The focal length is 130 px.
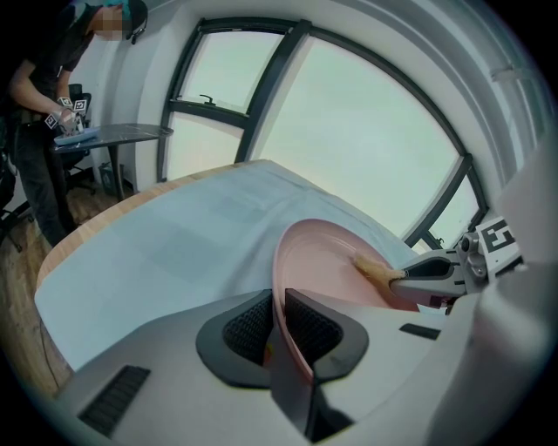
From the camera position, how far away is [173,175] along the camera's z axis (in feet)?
3.746

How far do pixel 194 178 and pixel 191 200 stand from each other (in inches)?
3.06

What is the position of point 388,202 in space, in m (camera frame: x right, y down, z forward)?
(0.878, -0.166, 0.866)

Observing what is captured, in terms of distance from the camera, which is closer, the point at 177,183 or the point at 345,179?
the point at 177,183

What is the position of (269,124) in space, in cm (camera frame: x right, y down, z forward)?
(-5.9, -70.4, 80.2)

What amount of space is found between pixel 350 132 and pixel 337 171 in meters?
0.278

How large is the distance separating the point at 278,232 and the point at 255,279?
0.083 metres

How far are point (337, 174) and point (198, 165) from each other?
46.22 inches

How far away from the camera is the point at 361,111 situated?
0.623 meters

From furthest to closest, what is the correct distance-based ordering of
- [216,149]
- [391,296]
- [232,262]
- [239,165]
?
[216,149] → [239,165] → [391,296] → [232,262]

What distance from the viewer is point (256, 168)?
16.40 inches

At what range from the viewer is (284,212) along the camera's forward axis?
24.8cm

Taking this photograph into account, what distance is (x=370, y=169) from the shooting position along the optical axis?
792 mm

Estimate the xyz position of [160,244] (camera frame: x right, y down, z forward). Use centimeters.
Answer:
(-11.2, 2.0, 10.1)

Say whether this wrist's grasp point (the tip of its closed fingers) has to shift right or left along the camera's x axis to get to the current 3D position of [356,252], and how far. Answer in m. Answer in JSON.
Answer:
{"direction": "right", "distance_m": 0.126}

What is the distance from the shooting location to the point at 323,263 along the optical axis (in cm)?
16.0

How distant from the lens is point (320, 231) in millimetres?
192

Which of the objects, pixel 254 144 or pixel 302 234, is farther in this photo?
pixel 254 144

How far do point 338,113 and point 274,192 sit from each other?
0.846 meters

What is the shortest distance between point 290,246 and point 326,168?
2.928 ft

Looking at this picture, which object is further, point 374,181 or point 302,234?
point 374,181

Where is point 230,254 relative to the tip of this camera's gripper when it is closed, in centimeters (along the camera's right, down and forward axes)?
(-5.7, -2.1, 1.9)

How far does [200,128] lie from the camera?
85.9 centimetres

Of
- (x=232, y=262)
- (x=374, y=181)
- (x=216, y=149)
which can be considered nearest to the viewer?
(x=232, y=262)

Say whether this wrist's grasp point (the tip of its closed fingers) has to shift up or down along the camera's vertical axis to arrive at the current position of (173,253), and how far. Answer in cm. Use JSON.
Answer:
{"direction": "up", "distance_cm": 2.6}

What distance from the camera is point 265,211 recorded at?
0.733 feet

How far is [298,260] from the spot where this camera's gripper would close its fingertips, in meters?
0.042
